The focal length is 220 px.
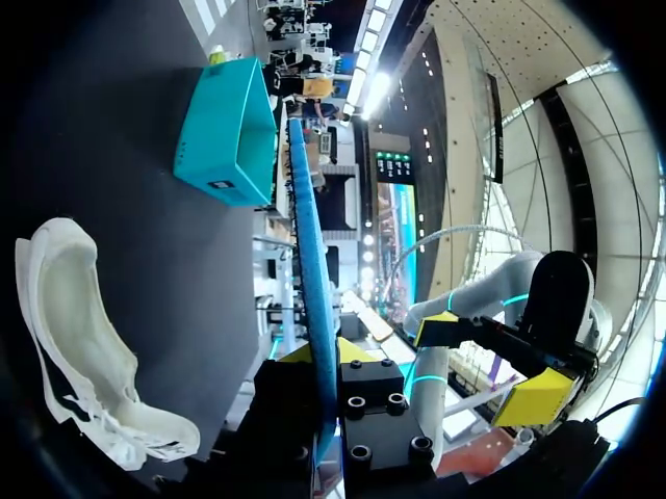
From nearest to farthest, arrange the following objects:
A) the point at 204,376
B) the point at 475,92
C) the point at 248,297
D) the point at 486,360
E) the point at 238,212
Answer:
the point at 204,376
the point at 238,212
the point at 248,297
the point at 486,360
the point at 475,92

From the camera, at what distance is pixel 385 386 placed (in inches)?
2.96

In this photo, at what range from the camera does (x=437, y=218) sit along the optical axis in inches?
234.27

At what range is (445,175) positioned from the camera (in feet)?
17.416

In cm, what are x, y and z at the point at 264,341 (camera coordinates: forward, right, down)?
(407.1, -133.5, 175.2)

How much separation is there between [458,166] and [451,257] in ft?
8.316

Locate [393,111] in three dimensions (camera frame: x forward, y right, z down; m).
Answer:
(6.099, 2.128, -4.847)

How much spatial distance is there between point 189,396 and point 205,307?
233 millimetres

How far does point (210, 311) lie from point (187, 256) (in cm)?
17.9

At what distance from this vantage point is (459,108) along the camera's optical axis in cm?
443.9

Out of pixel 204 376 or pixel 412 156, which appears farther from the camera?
pixel 412 156

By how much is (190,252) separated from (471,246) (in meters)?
6.214

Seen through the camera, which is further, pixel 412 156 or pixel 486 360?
pixel 412 156

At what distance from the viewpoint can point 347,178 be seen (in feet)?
22.578

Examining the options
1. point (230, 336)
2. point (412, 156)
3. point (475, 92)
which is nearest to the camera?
point (230, 336)

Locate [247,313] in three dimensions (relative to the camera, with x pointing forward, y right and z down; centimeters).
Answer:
(85.0, -34.9, 24.4)

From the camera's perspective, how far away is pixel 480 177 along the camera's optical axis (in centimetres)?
474.7

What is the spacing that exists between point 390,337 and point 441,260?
2.574 m

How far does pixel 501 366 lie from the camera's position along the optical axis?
4.910ft

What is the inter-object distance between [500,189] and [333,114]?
14.887 feet

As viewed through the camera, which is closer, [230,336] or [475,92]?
[230,336]

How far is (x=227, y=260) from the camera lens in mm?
656

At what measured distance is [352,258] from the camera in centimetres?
700.6
